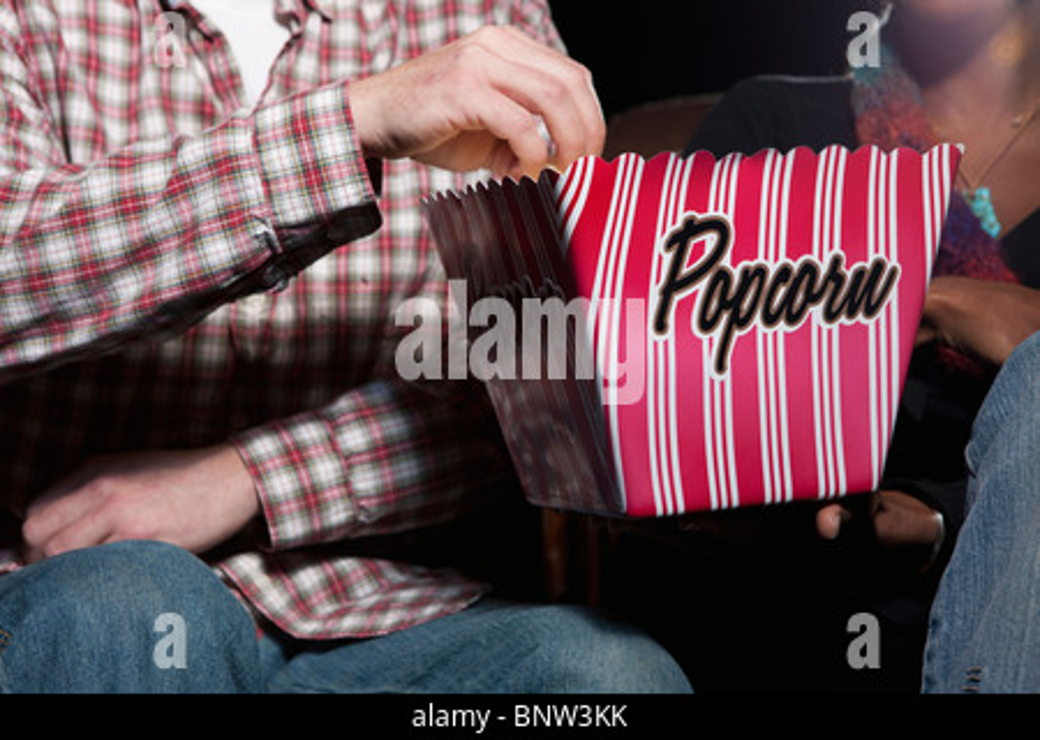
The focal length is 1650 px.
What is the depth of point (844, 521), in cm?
96.0
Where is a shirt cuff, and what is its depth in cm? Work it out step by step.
Location: (315, 172)
Edges: (301, 93), (327, 250)
Size in the image = √((327 - 301)² + (250 - 93)²) = 159 px
Physical size ≈ 9.2 cm
Distance = focal length × physical size / size in the image = 1650 × 9.2 / 159 = 95.5 cm
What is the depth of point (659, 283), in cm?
84.9
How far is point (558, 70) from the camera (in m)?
0.933
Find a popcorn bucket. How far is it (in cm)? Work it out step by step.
Location: (699, 322)
Edges: (468, 345), (925, 290)
Size in the image = √((925 - 468)² + (345 - 290)²) = 460 px
Physical size ≈ 24.4 cm
Distance = focal length × physical size / size in the image = 1650 × 24.4 / 460 = 87.5 cm
